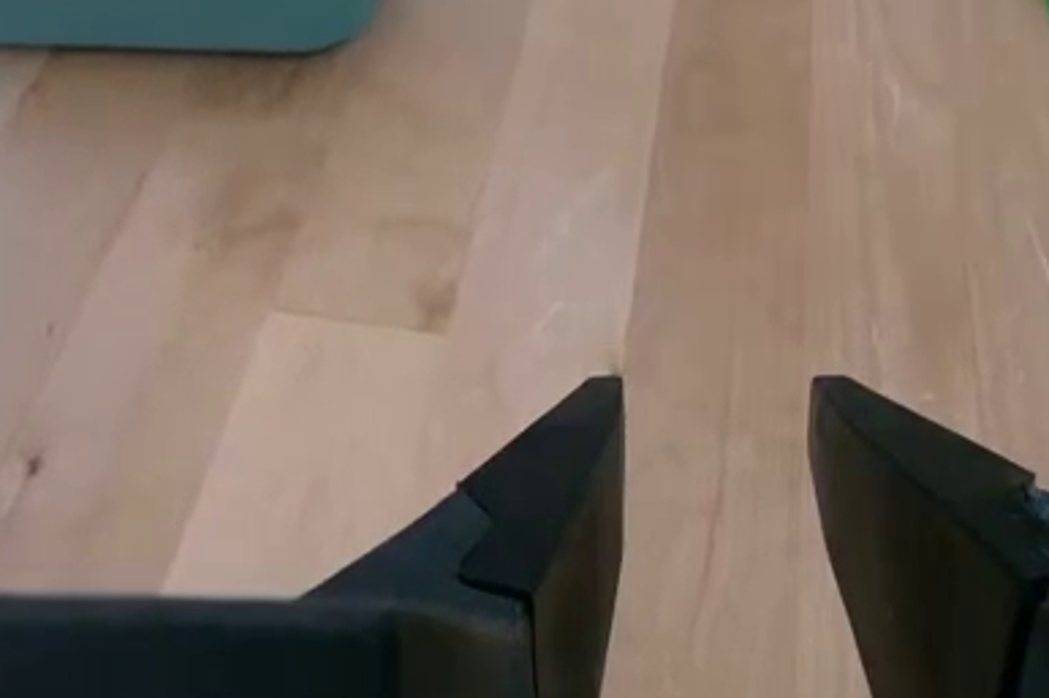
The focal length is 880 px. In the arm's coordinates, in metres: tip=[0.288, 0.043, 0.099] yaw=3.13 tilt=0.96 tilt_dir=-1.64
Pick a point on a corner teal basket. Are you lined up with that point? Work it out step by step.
Corner teal basket: pixel (292, 6)
Spot straight below the gripper: (649, 632)
Gap right in the image ≈ -0.105 m
Gap up in the image ≈ 0.162 m
Image right, in the arm's axes = (cos(yaw), sin(yaw)) = (cos(3.13), sin(3.13)) = (-1.000, 0.012)
Image up, in the arm's axes = (-sin(yaw), cos(yaw)) = (-0.012, -1.000)
Move = gap right × image right + gap up × image up = -0.105 × (-1.000, 0.012) + 0.162 × (-0.012, -1.000) = (0.103, -0.163) m
Goal = tip + move = (0.288, 0.043) + (0.103, -0.163) = (0.391, -0.120) m
Distance to move = √(0.103² + (-0.163)²) = 0.193 m
Lined up (within 0.02 m)? 0.193 ≥ 0.02, so no
